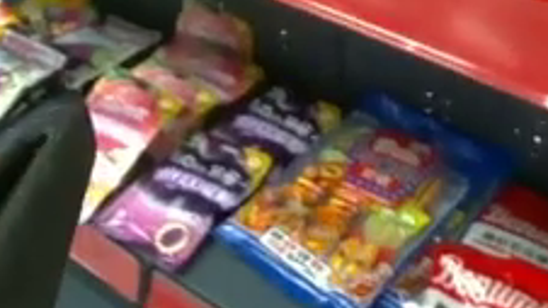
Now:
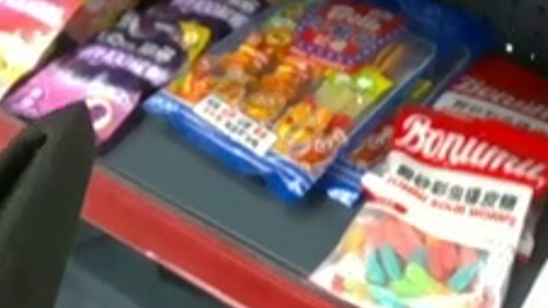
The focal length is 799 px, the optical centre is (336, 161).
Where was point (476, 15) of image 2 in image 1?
[503, 148]
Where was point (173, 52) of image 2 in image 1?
[238, 175]
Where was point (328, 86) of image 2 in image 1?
[375, 219]
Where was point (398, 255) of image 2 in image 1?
out of view
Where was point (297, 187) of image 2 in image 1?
out of view
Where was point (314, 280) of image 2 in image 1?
out of view
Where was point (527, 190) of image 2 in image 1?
out of view
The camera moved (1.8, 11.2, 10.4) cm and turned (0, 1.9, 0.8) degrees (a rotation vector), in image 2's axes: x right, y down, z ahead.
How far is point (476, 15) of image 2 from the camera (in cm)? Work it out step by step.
In image 1: (503, 148)
Lens distortion: small
With the camera's turn undone = (503, 148) rotated by (0, -1.9, -0.8) degrees = (475, 146)
Parallax in y = 146 - 15 = 131 px
Pixels from centre = 146 - 161 = -15 px
Depth = (focal length * move down - pixels from centre * move ahead) / parallax = (799 * 11.2 - (-15) * 10.4) / 131 = (8948.8 - (-156)) / 131 = 9104.8 / 131 = 69.5 cm
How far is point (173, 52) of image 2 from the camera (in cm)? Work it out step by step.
In image 1: (238, 175)
Lens distortion: small
With the camera's turn undone = (238, 175) rotated by (0, -1.9, -0.8) degrees = (211, 177)
Parallax in y = 177 - 52 = 125 px
Pixels from centre = 177 - 161 = 16 px
Depth = (focal length * move down - pixels from centre * move ahead) / parallax = (799 * 11.2 - 16 * 10.4) / 125 = (8948.8 - 166.4) / 125 = 8782.4 / 125 = 70.3 cm
